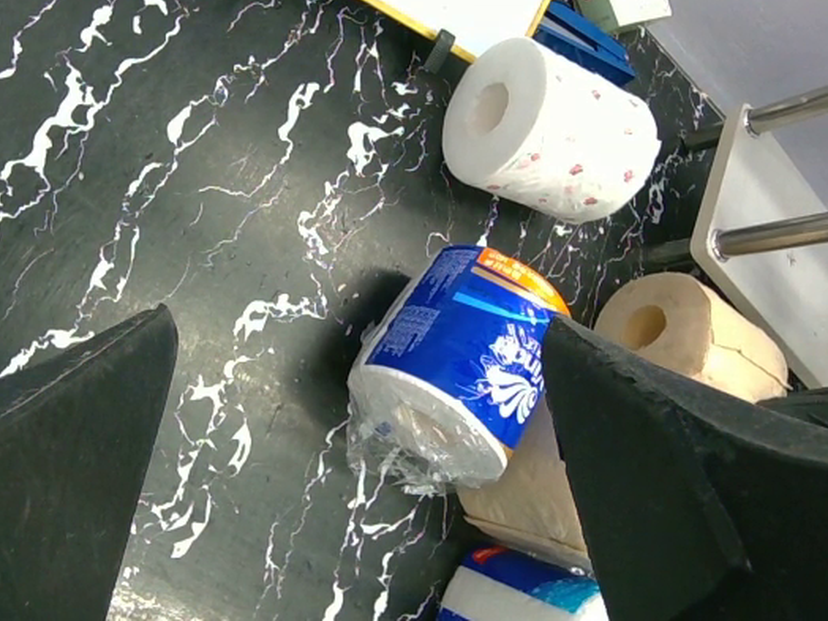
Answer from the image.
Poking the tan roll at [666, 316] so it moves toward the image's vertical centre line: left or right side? right
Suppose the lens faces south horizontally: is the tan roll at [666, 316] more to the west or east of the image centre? west
